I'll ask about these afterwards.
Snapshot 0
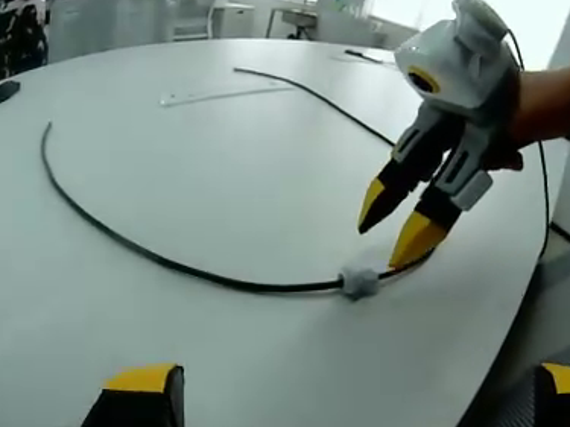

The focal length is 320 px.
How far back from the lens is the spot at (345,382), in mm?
195
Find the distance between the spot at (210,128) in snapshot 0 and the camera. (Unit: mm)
464
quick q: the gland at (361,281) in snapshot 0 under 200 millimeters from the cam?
no
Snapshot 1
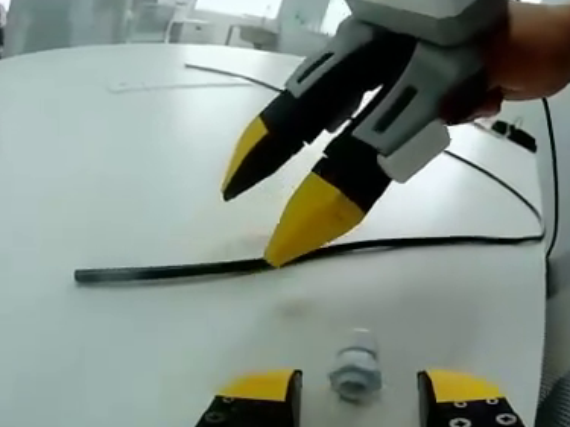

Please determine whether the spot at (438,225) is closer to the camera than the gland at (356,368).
no
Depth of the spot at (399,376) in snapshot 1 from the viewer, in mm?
140
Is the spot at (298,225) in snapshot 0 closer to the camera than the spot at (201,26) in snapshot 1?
yes
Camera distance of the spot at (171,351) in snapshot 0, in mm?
197
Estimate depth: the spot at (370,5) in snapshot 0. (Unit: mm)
2719
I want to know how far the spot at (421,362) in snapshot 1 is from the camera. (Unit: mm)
149
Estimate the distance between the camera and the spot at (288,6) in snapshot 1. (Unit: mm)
3116
